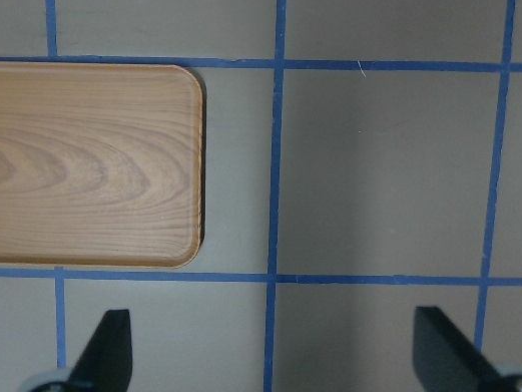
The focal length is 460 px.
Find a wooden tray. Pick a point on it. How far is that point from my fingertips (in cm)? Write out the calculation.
Where the fingertips would meet: pixel (269, 319), depth ≈ 16.0 cm
Wooden tray: pixel (53, 161), depth ≈ 51.4 cm
Ahead = object depth - fingertip depth = 51.4 - 16.0 = 35.4 cm
Right of the fingertips ≈ -21.1 cm
Down from the fingertips ≈ -4.8 cm
Total distance = √(ahead² + right² + down²) = √(35.4² + (-21.1)² + (-4.8)²) = 41.5 cm
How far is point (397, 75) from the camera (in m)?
0.500
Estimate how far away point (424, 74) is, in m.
0.499
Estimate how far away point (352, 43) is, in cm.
49.6
